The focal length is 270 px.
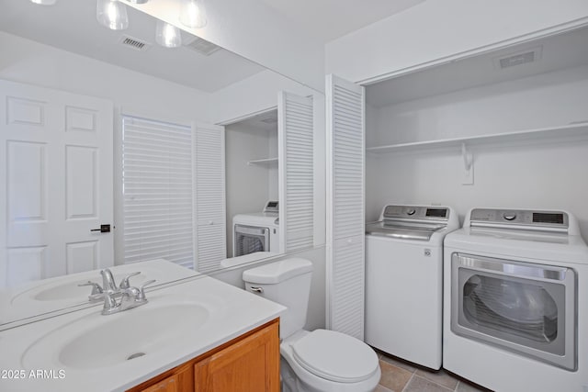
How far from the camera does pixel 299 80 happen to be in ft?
6.52

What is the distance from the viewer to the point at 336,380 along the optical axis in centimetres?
122

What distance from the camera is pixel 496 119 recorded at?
2311 millimetres

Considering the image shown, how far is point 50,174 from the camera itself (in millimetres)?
960

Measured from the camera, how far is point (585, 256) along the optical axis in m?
1.40

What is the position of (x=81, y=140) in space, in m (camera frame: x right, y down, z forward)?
(-0.80, -0.21, 1.03)

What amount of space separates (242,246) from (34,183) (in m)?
0.94

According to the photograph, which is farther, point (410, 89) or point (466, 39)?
point (410, 89)

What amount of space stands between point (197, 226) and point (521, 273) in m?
1.84

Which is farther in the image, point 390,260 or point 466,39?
point 390,260

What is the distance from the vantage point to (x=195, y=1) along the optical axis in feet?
4.42

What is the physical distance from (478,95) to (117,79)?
268 centimetres

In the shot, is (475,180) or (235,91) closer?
(235,91)

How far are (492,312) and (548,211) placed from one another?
2.75ft

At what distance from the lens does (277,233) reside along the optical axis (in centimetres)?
180

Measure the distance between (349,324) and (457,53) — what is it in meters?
1.96

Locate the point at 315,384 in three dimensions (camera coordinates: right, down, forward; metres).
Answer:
(0.10, 0.87, 1.26)

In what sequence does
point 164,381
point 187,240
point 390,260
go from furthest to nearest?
point 390,260 → point 187,240 → point 164,381

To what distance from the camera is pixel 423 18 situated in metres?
1.77

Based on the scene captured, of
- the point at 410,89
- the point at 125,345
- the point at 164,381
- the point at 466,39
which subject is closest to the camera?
the point at 164,381

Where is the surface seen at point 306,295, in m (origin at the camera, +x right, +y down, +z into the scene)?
(0.08, 0.61, 1.67)

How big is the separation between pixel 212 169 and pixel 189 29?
688mm

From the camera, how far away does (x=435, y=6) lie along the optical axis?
1.71 metres
